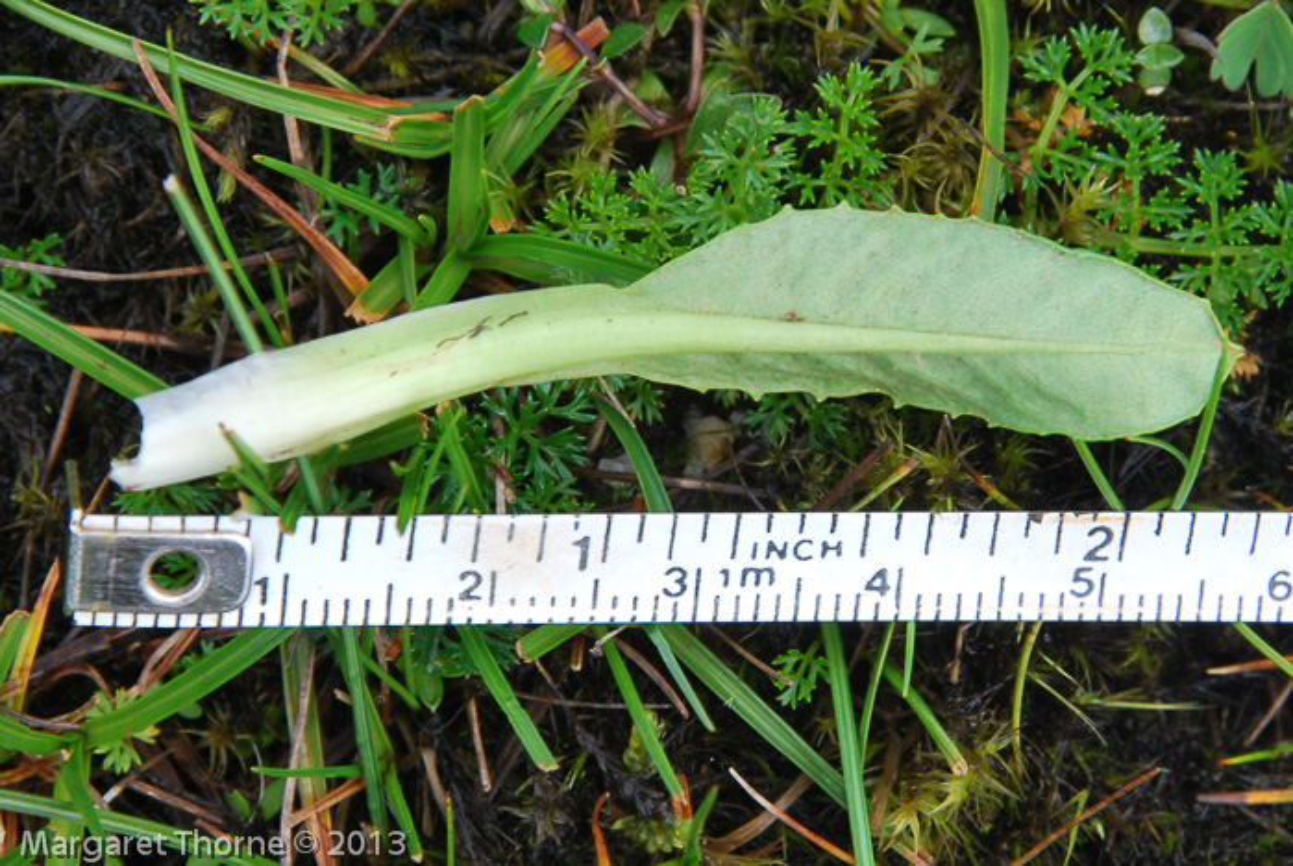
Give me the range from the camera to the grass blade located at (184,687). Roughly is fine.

The distance between the lens and the grass blade located at (184,687) is 6 centimeters.

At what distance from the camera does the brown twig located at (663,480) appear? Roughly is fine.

The brown twig located at (663,480) has a depth from the camera of 6 centimeters.

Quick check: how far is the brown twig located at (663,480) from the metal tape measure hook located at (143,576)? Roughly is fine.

From the brown twig located at (663,480) to the metal tape measure hook located at (143,576) it is 3 centimeters.

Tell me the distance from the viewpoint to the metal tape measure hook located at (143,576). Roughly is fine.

Seen from the camera, the metal tape measure hook located at (143,576) lies at a depth of 6 centimeters.

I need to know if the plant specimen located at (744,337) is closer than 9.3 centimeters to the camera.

Yes.

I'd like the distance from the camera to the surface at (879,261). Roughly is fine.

Looking through the camera, the surface at (879,261) is about 5 centimeters away.

